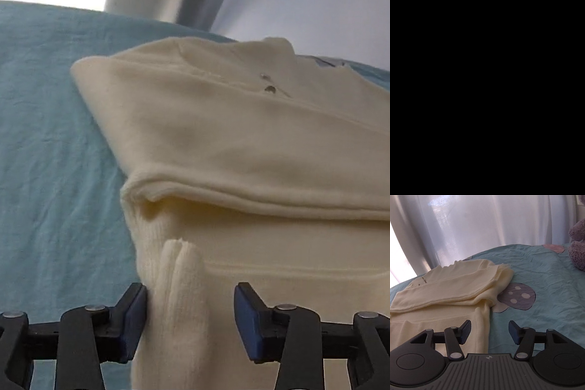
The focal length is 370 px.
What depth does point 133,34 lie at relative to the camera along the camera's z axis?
31.8cm

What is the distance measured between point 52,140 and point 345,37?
1.575 ft

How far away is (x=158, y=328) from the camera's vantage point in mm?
127

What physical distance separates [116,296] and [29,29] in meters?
0.25

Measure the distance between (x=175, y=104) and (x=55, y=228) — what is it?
4.36 inches

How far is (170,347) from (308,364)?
6.4 centimetres

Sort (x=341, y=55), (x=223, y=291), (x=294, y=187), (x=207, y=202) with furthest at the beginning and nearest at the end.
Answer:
1. (x=341, y=55)
2. (x=294, y=187)
3. (x=207, y=202)
4. (x=223, y=291)

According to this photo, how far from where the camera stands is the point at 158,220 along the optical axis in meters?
0.18

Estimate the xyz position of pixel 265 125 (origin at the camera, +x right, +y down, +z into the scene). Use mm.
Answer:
(50, -49, 259)

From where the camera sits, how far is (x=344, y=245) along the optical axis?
0.22 meters

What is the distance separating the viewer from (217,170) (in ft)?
0.70

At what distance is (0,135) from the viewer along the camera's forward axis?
20.6 cm

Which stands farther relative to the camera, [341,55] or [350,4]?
[341,55]

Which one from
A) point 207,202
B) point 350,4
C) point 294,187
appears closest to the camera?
point 207,202

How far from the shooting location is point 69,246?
177 millimetres

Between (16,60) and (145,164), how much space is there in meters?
0.16

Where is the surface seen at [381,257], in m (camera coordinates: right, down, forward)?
(0.125, 0.042, 0.226)

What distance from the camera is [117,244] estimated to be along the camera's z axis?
18.6 centimetres

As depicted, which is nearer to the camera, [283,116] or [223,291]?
[223,291]

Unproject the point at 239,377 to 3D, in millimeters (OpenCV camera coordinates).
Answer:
(19, 76, 142)

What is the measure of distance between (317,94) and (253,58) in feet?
0.23

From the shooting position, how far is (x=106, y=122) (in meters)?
0.21
